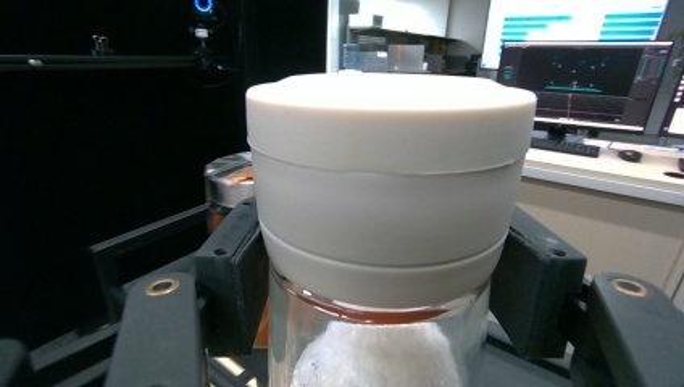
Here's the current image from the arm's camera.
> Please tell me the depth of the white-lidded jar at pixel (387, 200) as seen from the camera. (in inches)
2.3 in
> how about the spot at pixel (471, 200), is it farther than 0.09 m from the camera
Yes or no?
No
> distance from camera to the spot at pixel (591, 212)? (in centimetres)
124.4 cm
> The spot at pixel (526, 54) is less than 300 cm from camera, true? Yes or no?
Yes
